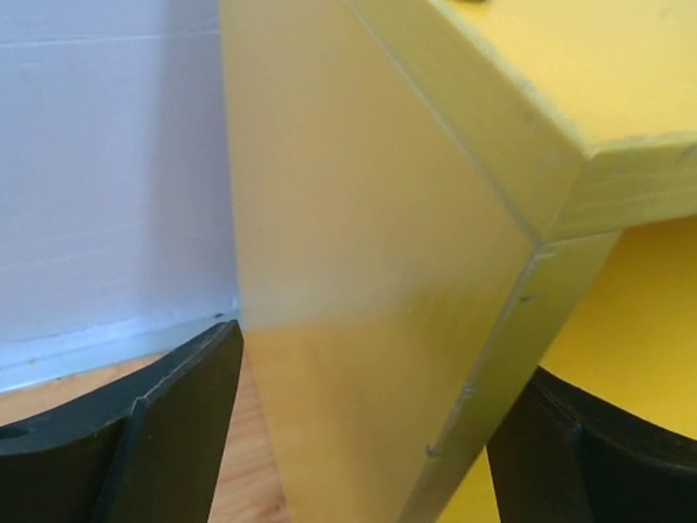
From this vantage point, how far off is pixel (489, 512)? Round it. About 0.18 metres.
I'd like to know how much farther pixel (399, 402) is than pixel (427, 29) from where the camera is. Round it. About 0.04 metres.
Please report the distance between the lens and pixel (199, 110). Round it. About 0.34 metres.
At what distance from the camera does pixel (419, 472) appear? Round it. About 0.11 metres.
depth from camera for pixel (221, 298)
Round it. About 0.46 metres.
